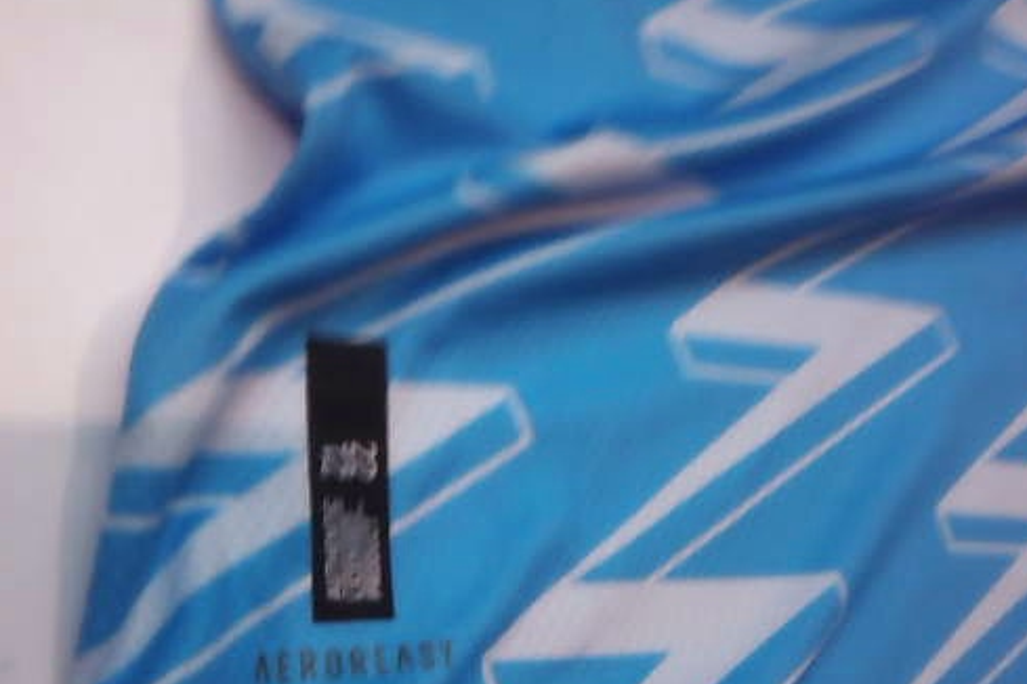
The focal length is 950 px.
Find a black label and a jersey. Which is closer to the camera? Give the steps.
Black label: pixel (351, 496), depth ≈ 17.6 cm
Jersey: pixel (692, 387), depth ≈ 21.8 cm
Compare the depths: 17.6 < 21.8
Answer: black label
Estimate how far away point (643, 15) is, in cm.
21.8
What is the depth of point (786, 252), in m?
0.235
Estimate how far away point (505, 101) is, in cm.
19.5
